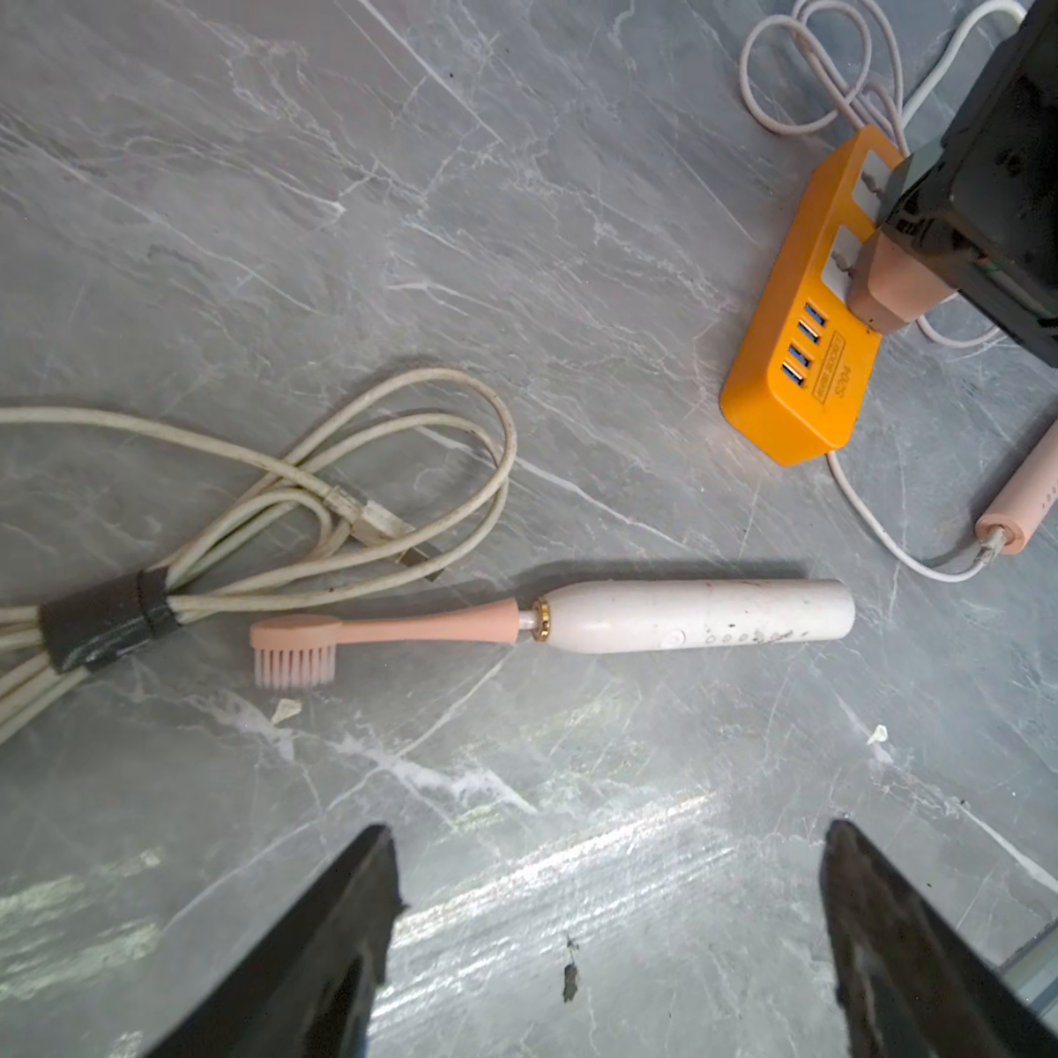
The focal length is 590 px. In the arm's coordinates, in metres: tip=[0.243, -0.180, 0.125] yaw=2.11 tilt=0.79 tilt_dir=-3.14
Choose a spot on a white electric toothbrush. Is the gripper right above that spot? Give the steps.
White electric toothbrush: pixel (691, 618)
Spot straight below the gripper: (455, 746)
Error right in the image ≈ 0.076 m
Error up in the image ≈ 0.040 m
Image right, in the arm's axes = (cos(yaw), sin(yaw)) = (cos(2.11), sin(2.11)) = (-0.513, 0.858)
Image up, in the arm's axes = (-sin(yaw), cos(yaw)) = (-0.858, -0.513)
Move = error right · image right + error up · image up = 0.076 · (-0.513, 0.858) + 0.040 · (-0.858, -0.513) = (-0.073, 0.045) m
Goal = tip + move = (0.243, -0.180) + (-0.073, 0.045) = (0.170, -0.135) m
Length of the move = √((-0.073)² + 0.045²) = 0.086 m
Lined up (within 0.02 m)? 0.086 ≥ 0.02, so no
